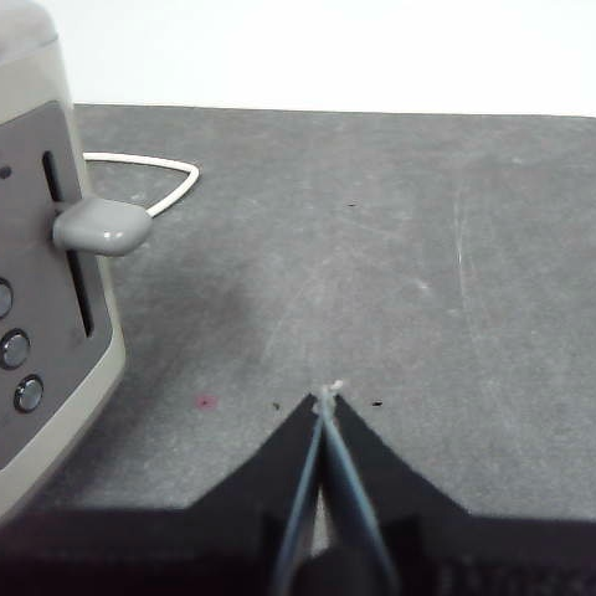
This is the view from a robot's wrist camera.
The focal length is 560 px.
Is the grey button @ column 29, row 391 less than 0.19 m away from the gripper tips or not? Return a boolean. true
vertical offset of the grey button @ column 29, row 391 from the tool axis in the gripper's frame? 0.034 m down
